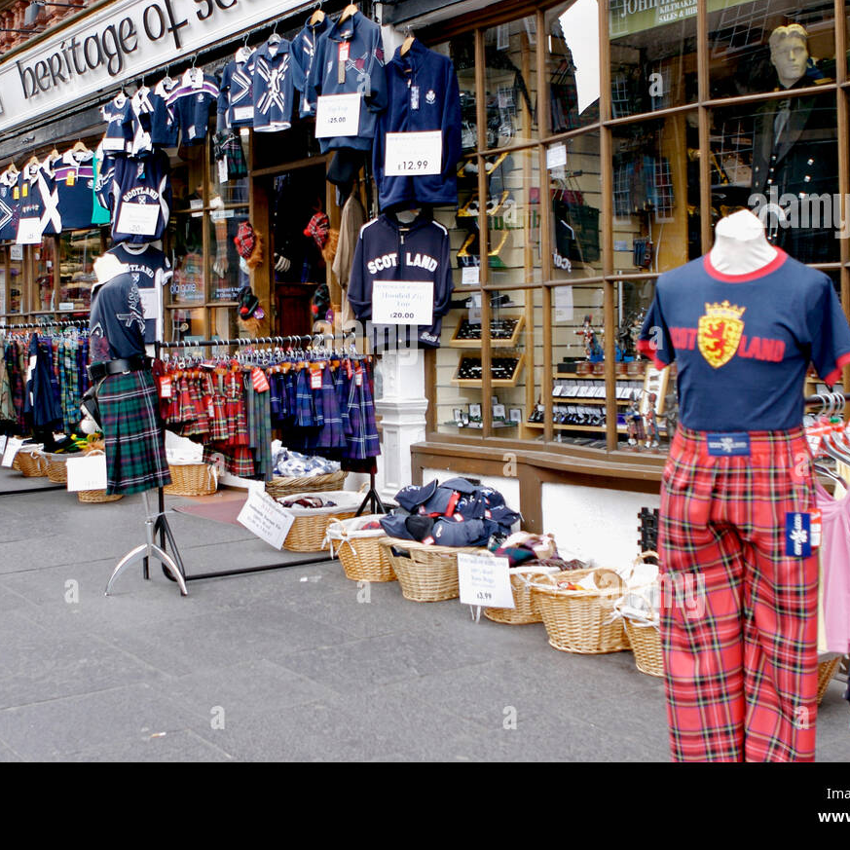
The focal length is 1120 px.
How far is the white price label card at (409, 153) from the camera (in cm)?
727.7
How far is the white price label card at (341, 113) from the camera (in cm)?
744.1
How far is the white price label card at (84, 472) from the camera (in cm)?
748.8
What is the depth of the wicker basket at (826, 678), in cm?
457.4
